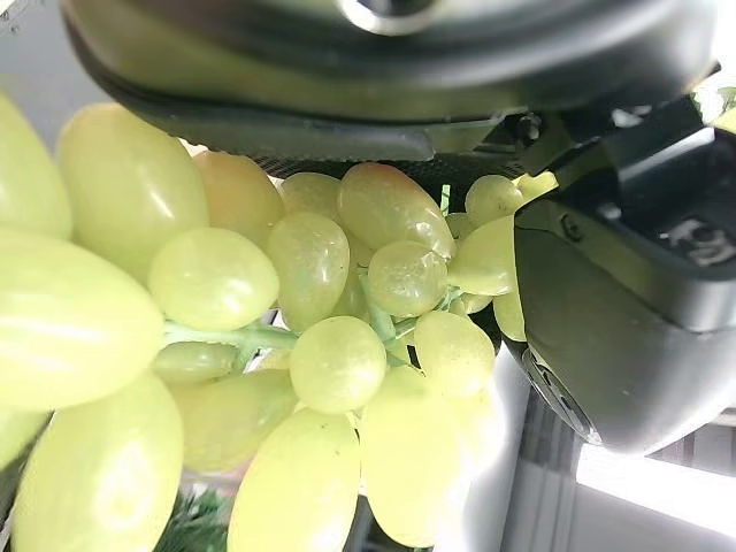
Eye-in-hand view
**Question:** Can you measure the spot at [625, 383] to the spot at [375, 198]? (Unit: millimeters)
**Answer:** About 70 millimetres.

**Question:** Find the difference in distance from the camera, the spot at [375, 198] versus the spot at [77, 429]. (Unit: millimeters)
**Answer:** About 30 millimetres.

**Question:** camera to the spot at [148, 391] distance pls
(Unit: millimeters)
**Answer:** About 71 millimetres.

**Question:** Based on this photo, what's the distance between the spot at [148, 391] and the spot at [642, 337]? (Unit: millimeters)
**Answer:** About 93 millimetres.

**Question:** i need the depth for the spot at [311, 317]
(Unit: millimeters)
**Answer:** About 89 millimetres.

**Question:** Need depth of the spot at [625, 383] from the camera. (Unit: millimeters)
**Answer:** About 70 millimetres.

**Question:** Where along the depth axis is the spot at [276, 31], counting from the camera? (Unit: millimeters)
**Answer:** About 42 millimetres.

